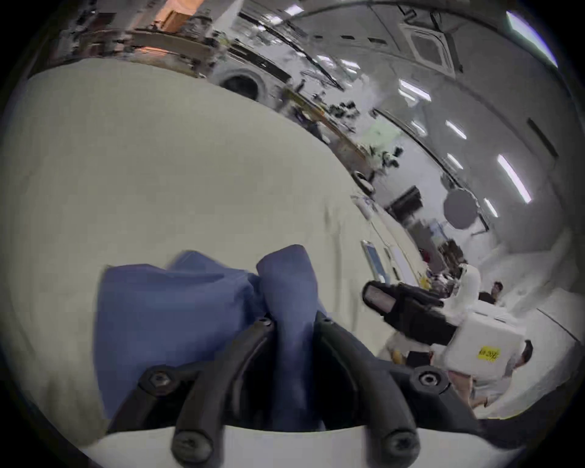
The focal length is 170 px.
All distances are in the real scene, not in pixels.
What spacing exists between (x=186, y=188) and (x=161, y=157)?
0.069 meters

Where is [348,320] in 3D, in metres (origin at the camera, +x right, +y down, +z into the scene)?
(0.090, 0.139, 0.251)

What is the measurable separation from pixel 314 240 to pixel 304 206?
8.4 cm

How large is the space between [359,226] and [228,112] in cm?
52.1

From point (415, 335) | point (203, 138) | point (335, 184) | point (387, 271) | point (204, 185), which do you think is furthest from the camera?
point (335, 184)

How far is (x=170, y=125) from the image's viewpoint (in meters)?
0.223

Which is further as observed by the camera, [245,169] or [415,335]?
[245,169]

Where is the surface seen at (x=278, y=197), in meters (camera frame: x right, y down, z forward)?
(-0.026, -0.067, 0.309)

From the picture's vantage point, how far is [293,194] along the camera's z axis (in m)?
0.348

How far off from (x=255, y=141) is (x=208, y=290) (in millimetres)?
383

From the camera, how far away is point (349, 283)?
12.00 inches

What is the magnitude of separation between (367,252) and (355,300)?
0.180 m

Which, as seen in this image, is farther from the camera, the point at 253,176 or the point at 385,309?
the point at 253,176

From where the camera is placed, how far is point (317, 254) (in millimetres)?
288

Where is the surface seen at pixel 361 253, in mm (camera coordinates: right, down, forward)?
(168, 47, 402)

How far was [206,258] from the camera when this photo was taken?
15.9cm

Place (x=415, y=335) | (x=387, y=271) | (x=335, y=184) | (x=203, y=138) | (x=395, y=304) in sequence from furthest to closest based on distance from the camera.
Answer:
1. (x=335, y=184)
2. (x=387, y=271)
3. (x=203, y=138)
4. (x=395, y=304)
5. (x=415, y=335)

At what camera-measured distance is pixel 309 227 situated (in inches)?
12.52

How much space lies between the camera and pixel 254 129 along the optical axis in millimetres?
434

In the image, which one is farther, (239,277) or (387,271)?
(387,271)

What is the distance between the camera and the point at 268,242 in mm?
231

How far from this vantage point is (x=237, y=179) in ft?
0.860

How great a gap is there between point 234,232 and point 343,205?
15.23 inches
